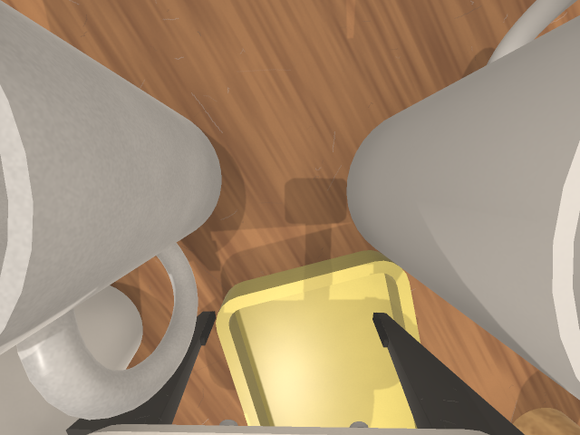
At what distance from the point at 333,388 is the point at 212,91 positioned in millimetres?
186

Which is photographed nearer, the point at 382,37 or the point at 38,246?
the point at 38,246

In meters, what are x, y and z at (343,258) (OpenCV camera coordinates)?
(0.030, 0.023, 0.143)

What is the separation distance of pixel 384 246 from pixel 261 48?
114mm

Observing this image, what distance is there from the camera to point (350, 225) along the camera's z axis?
0.14 metres

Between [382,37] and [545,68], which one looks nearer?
[545,68]

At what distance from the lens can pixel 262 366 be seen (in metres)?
0.15

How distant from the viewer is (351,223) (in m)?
0.14

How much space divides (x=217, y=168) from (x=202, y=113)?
1.19 inches

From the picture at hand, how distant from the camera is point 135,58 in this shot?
0.13m

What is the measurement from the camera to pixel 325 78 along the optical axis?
0.434 ft

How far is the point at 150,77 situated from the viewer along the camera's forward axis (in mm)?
129

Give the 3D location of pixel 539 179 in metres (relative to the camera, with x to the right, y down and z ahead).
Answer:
(0.037, -0.006, 0.037)

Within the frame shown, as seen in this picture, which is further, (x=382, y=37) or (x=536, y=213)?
(x=382, y=37)

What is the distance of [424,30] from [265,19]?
0.267ft

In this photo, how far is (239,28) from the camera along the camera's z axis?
0.13 m

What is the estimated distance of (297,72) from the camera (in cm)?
13.1
